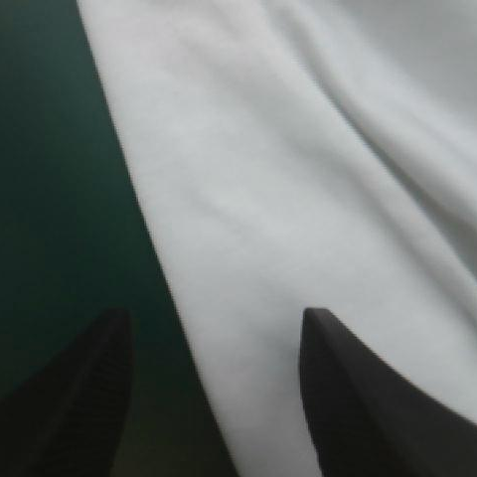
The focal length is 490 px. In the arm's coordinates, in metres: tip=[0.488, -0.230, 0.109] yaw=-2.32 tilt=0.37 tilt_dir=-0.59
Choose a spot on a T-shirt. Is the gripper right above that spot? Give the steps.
T-shirt: pixel (319, 199)
Going straight down, the gripper lands at: (225, 326)
Gap right in the image ≈ 0.027 m
Gap up in the image ≈ 0.035 m
Image right, in the arm's axes = (cos(yaw), sin(yaw)) = (cos(-2.32), sin(-2.32)) = (-0.681, -0.732)
Image up, in the arm's axes = (-sin(yaw), cos(yaw)) = (0.732, -0.681)
Move = gap right × image right + gap up × image up = 0.027 × (-0.681, -0.732) + 0.035 × (0.732, -0.681) = (0.007, -0.044) m
Target = tip + move = (0.488, -0.230) + (0.007, -0.044) = (0.495, -0.274) m
Length of the move = √(0.007² + (-0.044)²) = 0.045 m
Lined up (within 0.02 m)? 0.045 ≥ 0.02, so no
